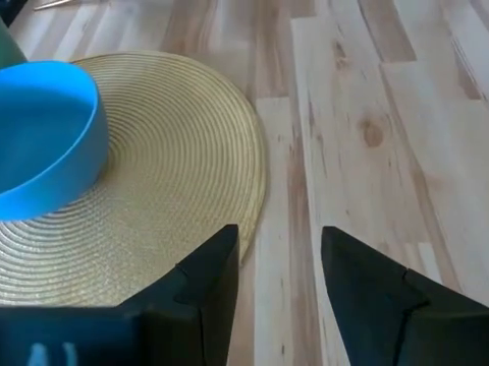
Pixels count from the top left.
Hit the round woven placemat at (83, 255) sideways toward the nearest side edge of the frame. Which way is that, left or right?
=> left
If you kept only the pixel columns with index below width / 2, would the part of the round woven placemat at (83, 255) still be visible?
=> yes
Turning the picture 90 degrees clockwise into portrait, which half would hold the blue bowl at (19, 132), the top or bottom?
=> top
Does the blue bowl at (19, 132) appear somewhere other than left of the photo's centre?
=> no
